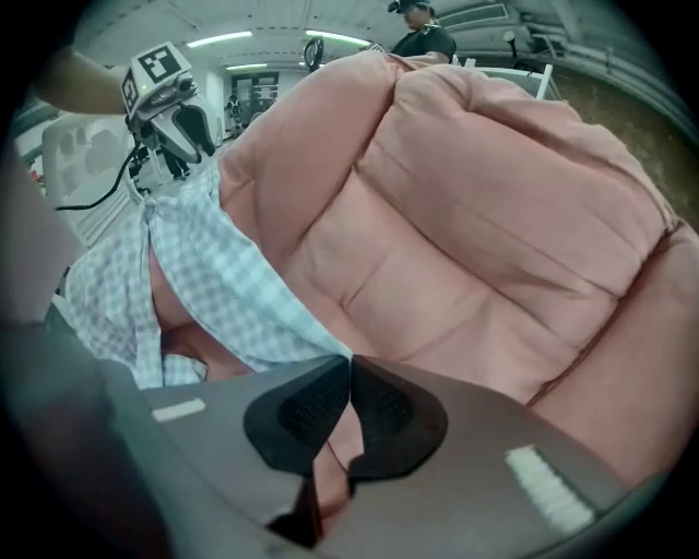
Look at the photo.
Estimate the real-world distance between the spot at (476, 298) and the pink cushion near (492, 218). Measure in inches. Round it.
3 inches
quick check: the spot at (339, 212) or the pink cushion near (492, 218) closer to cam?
the pink cushion near (492, 218)
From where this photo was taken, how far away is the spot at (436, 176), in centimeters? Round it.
14 centimeters
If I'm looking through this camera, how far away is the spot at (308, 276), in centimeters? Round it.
23 centimeters
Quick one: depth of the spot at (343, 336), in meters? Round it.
0.22 meters
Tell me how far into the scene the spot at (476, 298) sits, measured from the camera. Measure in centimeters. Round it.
14 centimeters
